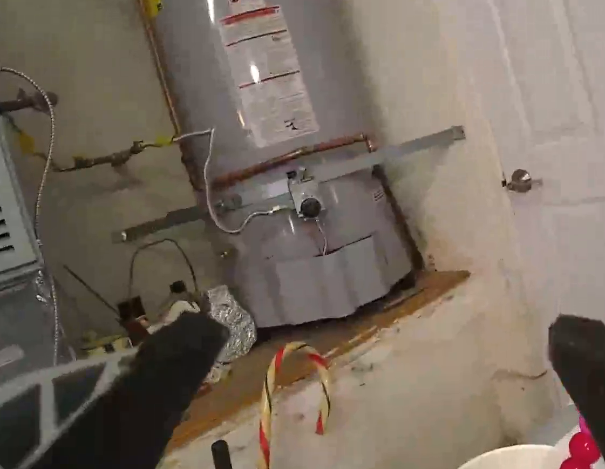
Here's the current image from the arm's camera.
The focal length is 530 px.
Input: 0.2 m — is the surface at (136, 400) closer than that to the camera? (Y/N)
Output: Y
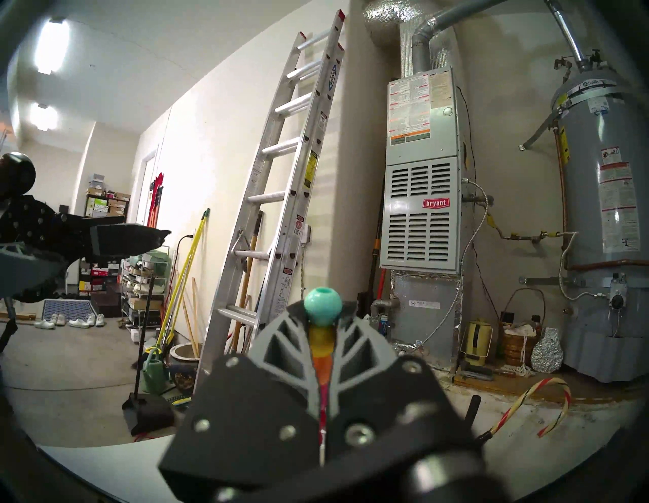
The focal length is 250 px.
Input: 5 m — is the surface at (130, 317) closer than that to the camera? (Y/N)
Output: Y
